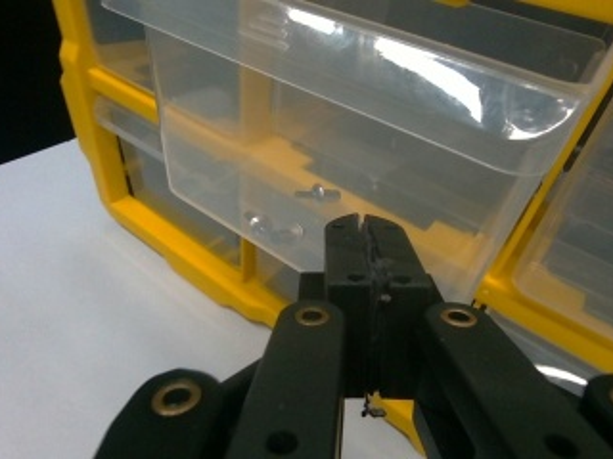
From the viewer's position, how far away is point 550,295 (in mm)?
130

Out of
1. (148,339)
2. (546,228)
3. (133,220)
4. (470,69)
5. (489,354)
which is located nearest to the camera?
(489,354)

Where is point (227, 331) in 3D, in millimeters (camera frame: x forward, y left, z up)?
(256, 49, -63)

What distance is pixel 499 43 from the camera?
0.108 m

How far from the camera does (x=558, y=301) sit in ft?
0.425

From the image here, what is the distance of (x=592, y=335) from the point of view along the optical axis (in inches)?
5.18

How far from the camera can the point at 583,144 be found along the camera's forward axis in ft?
0.366

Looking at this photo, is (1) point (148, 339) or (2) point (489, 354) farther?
(1) point (148, 339)

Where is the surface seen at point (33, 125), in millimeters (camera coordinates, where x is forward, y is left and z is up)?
(438, 284, 109)

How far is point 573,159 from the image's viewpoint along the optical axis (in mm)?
115

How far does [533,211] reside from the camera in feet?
0.417

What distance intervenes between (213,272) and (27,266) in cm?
12.8

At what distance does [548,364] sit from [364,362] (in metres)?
0.095

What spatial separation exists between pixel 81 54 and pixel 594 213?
0.258 metres

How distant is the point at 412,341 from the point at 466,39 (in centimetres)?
8.4

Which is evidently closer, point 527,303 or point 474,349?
point 474,349

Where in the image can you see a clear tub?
(345, 115)

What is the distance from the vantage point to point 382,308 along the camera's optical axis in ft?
0.267
